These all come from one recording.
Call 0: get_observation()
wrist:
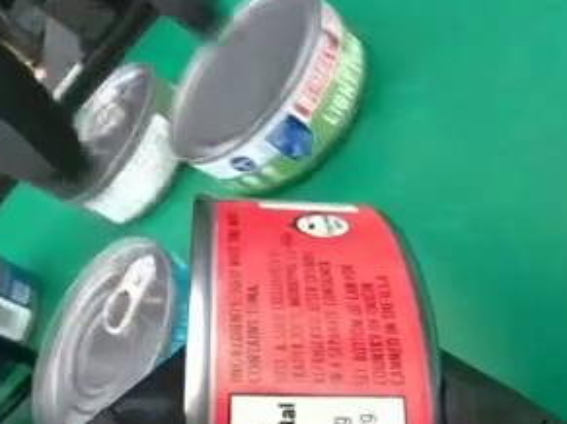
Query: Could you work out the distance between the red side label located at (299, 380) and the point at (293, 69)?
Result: approximately 0.172 m
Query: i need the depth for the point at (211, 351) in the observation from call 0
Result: approximately 0.079 m
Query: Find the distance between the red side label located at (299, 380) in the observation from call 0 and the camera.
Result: approximately 0.077 m
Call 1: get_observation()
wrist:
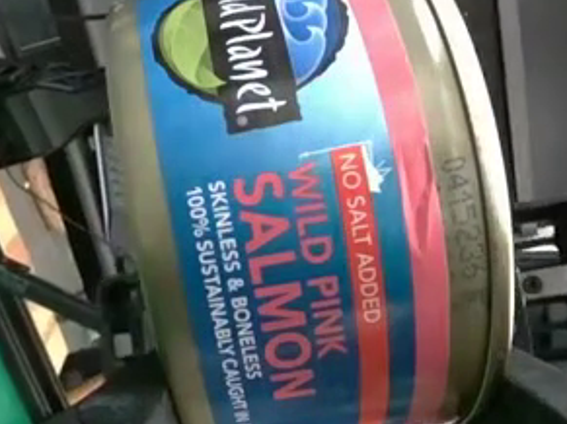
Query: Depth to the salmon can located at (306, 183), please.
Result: approximately 0.076 m
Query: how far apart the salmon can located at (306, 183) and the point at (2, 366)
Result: approximately 0.684 m
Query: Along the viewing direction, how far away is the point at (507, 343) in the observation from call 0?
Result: approximately 0.160 m
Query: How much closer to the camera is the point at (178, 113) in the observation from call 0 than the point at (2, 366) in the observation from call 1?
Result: 0.385 m
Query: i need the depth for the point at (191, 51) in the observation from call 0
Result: approximately 0.376 m
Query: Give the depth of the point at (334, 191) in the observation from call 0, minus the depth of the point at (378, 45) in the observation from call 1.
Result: 0.153 m
